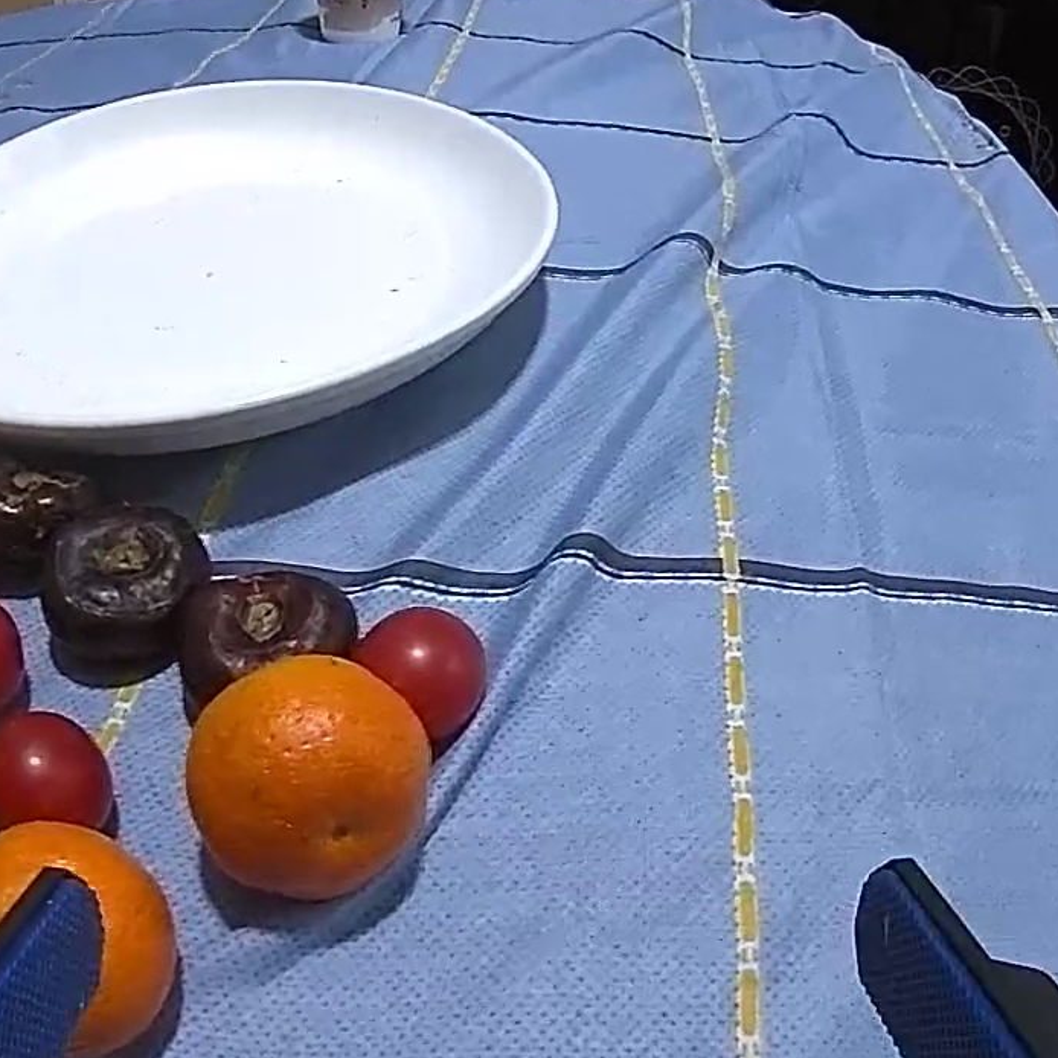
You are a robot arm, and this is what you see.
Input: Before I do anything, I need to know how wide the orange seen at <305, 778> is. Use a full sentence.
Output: A grasp on the orange seen at <305, 778> requires a jaw opening of about 4.5 centimetres.
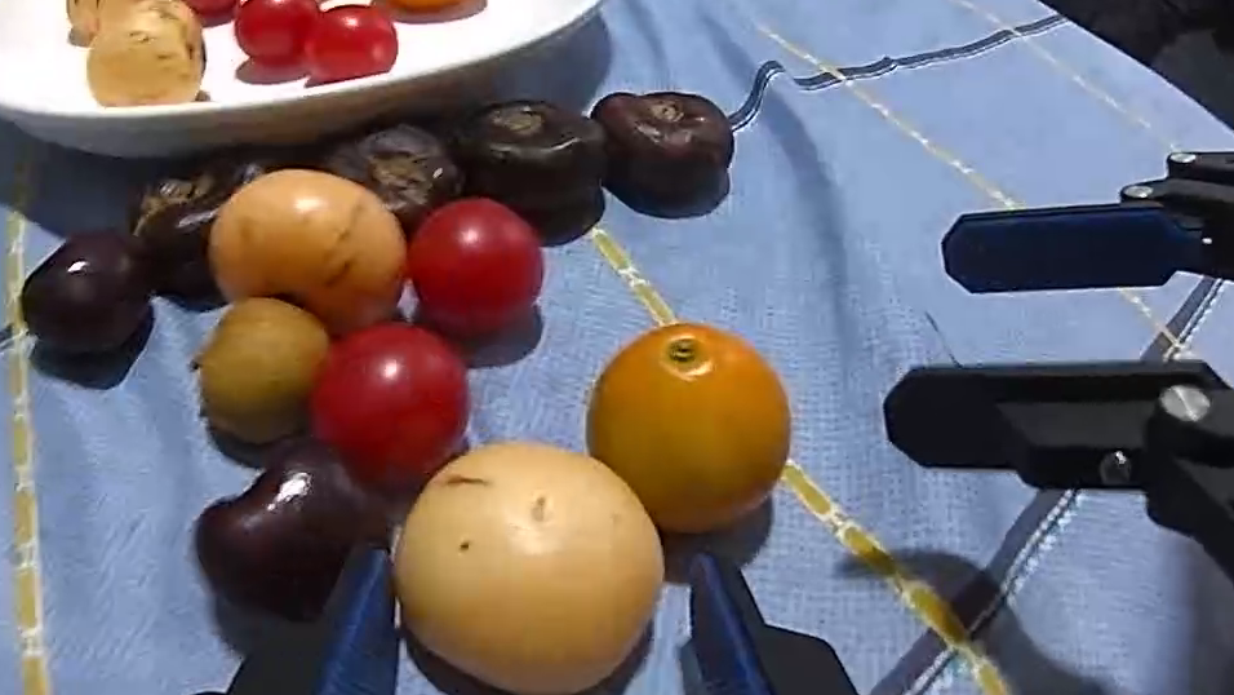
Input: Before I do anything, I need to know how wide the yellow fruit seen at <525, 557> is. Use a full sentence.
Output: A grasp on the yellow fruit seen at <525, 557> requires a jaw opening of about 4.1 centimetres.
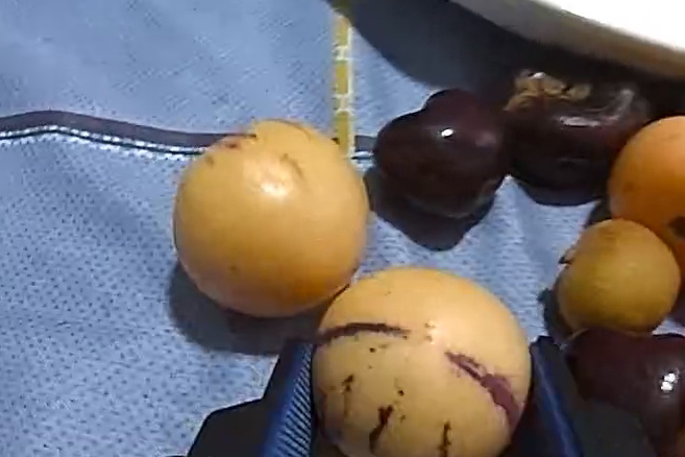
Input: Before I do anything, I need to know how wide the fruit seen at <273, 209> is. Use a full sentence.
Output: A grasp on the fruit seen at <273, 209> requires a jaw opening of about 4.1 centimetres.
